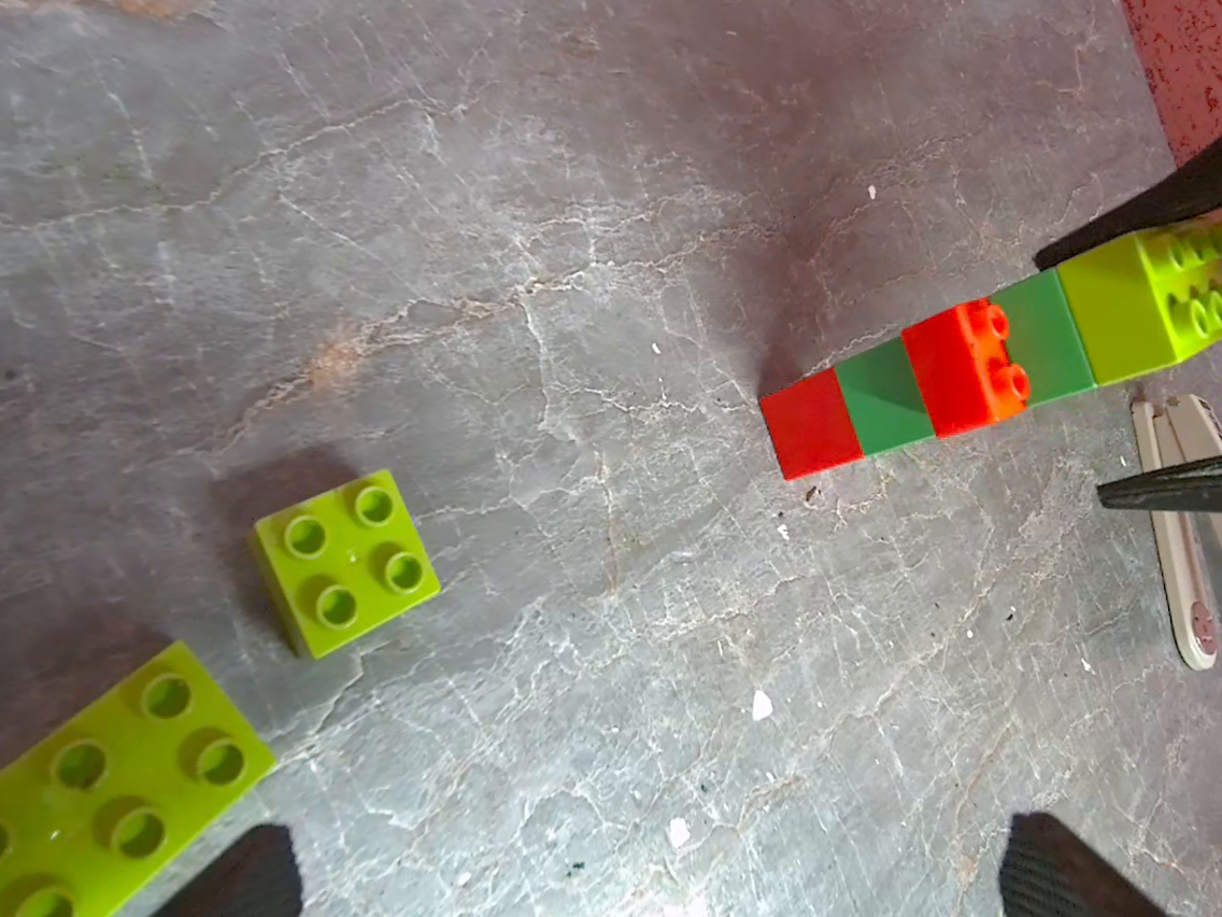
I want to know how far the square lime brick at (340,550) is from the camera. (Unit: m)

0.167 m

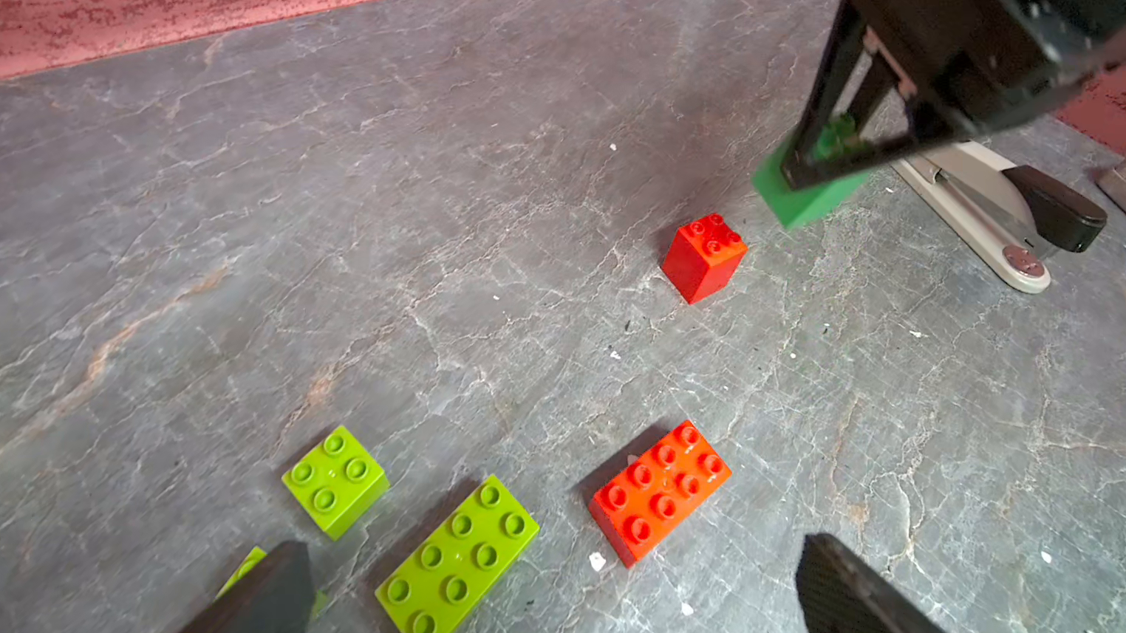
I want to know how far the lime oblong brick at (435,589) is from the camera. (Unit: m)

0.202 m

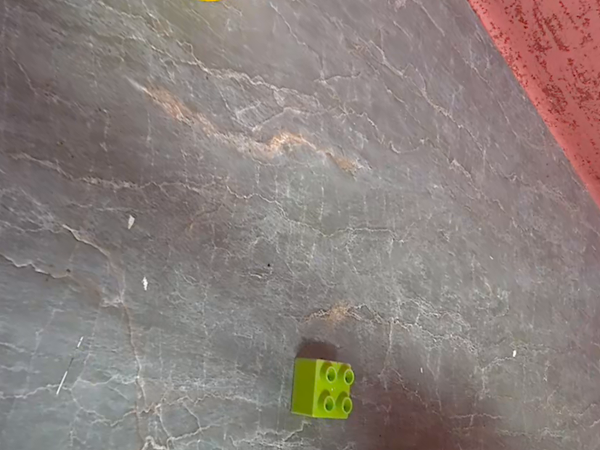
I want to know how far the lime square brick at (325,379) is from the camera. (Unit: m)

0.287 m

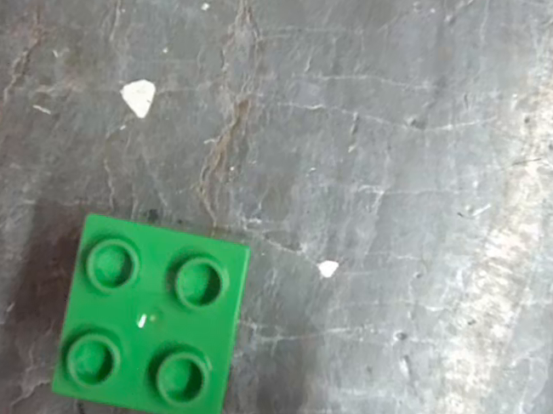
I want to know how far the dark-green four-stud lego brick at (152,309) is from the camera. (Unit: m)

0.106 m

